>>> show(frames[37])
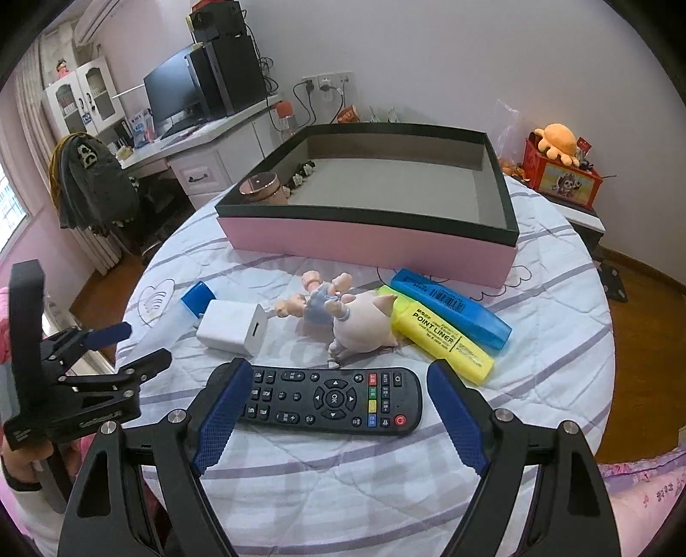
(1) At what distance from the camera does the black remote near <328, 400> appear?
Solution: 15.2 centimetres.
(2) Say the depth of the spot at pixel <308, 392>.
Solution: 15.9 centimetres.
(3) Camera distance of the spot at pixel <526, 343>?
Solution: 16.0 centimetres.
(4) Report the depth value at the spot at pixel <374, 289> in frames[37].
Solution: 21.7 centimetres.
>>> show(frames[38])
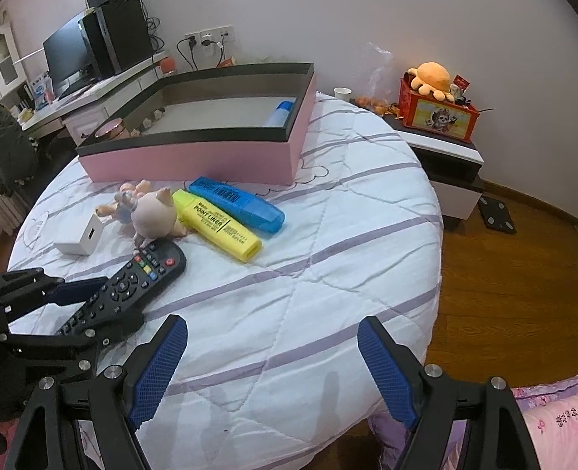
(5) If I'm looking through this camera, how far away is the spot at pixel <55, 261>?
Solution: 19.3 centimetres.
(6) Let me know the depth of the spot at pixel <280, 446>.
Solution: 10.8 centimetres.
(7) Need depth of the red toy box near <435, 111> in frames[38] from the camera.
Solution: 82.7 centimetres.
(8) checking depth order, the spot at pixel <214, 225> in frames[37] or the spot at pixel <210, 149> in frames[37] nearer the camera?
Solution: The spot at pixel <214, 225> in frames[37].
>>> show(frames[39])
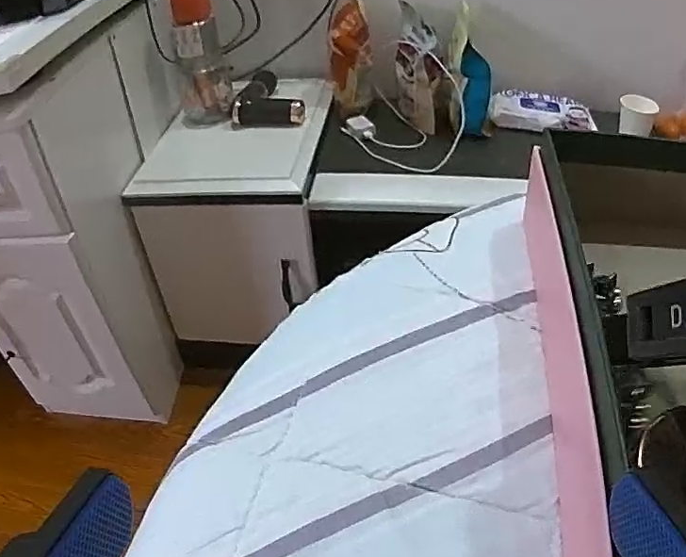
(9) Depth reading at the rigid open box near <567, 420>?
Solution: 18.4 centimetres.
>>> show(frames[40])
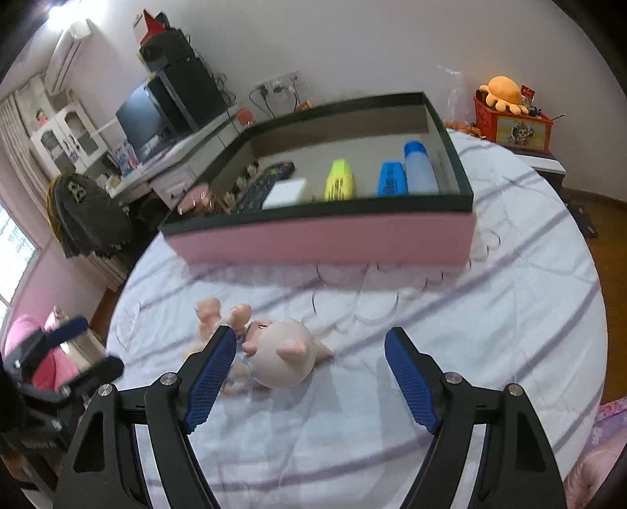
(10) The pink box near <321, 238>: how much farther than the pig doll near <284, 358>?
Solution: 4.9 centimetres.
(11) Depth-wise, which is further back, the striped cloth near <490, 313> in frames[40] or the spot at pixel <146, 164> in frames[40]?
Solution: The spot at pixel <146, 164> in frames[40].
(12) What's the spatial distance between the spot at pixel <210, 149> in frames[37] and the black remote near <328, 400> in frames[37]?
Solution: 95.6 centimetres.
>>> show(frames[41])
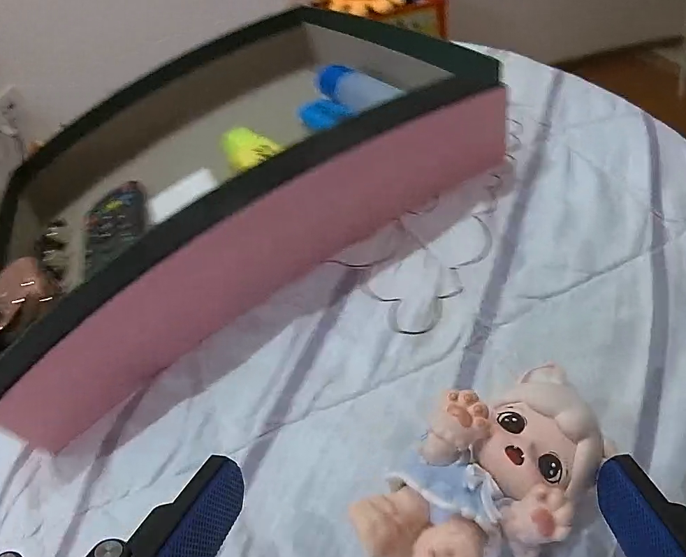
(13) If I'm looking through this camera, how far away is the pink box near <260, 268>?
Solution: 17.7 centimetres.
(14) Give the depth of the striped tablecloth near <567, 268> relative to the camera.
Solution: 15.9 centimetres.
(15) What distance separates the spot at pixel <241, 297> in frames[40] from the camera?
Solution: 19.5 centimetres.
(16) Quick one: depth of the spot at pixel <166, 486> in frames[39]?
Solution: 20.6 centimetres.
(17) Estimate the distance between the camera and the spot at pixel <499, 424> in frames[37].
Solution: 6.5 centimetres.
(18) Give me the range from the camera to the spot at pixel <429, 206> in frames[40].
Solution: 11.8 centimetres.
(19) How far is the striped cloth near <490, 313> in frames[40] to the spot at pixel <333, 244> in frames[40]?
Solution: 11.4 centimetres.
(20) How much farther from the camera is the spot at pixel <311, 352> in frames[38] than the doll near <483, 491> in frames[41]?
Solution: 5.2 centimetres.
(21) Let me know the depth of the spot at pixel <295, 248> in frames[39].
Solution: 90.3 centimetres.
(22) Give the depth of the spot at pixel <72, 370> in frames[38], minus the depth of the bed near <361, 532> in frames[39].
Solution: -10.0 centimetres.
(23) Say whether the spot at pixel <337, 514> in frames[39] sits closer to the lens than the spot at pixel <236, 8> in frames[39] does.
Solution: Yes.
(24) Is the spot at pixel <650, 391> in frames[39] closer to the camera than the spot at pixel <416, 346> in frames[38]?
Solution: No.
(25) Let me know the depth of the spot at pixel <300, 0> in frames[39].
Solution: 99.3 centimetres.
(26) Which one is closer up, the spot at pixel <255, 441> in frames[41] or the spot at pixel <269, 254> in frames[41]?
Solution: The spot at pixel <255, 441> in frames[41].
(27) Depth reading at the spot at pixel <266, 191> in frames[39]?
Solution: 83.8 centimetres.
